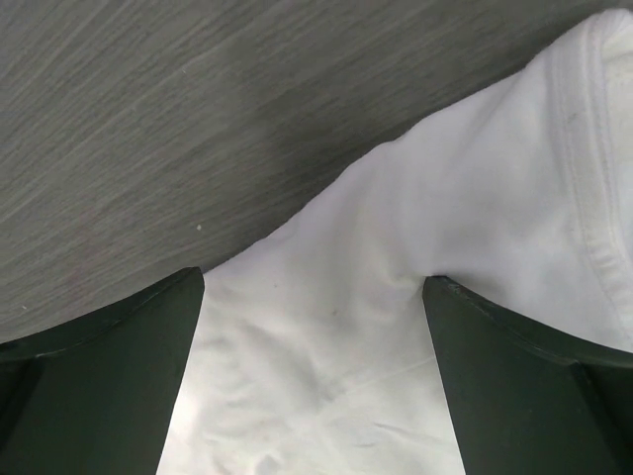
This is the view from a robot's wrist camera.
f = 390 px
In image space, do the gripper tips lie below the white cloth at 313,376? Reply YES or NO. NO
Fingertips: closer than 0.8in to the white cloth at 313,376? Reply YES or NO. NO
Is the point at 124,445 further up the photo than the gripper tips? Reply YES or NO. NO
